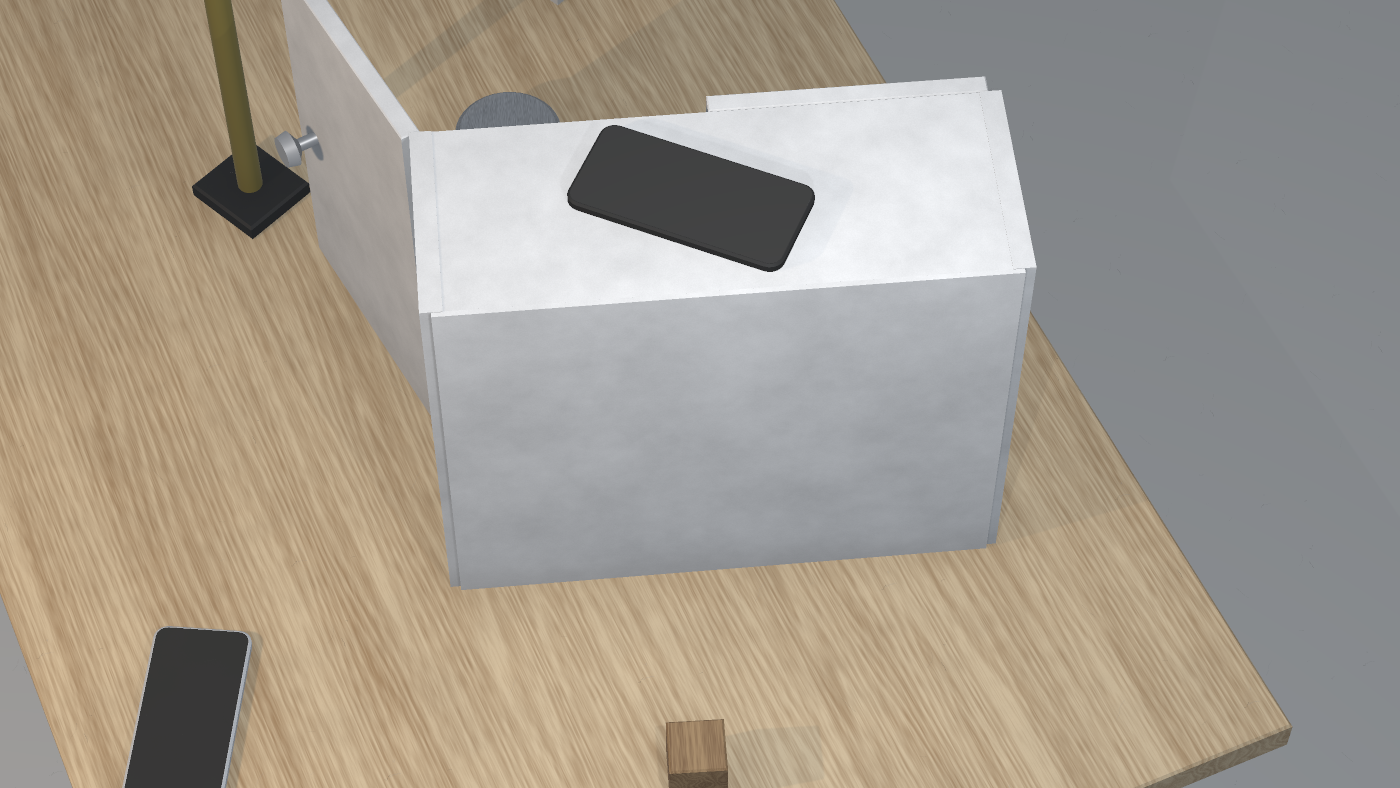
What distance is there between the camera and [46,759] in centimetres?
295.4

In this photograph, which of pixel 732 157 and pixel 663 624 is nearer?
pixel 732 157

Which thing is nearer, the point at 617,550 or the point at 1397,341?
the point at 617,550

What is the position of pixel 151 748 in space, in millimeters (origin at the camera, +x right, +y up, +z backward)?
(-386, -250, -2223)

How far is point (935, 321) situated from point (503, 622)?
1.373 ft

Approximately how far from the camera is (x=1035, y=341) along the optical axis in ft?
8.009

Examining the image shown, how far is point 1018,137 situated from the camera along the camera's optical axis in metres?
3.395

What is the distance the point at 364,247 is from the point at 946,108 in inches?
18.71

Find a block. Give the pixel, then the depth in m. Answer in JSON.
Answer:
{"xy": [696, 754], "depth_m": 2.185}

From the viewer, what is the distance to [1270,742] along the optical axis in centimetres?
225.3

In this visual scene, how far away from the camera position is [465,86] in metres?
2.589

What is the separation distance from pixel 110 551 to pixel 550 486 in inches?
13.94

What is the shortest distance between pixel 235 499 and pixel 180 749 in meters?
0.217

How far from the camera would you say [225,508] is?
2350 millimetres

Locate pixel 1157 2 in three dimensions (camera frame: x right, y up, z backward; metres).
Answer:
(0.508, 0.435, -3.509)

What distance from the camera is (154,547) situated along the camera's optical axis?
2.330 meters

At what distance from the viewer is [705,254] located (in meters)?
2.067
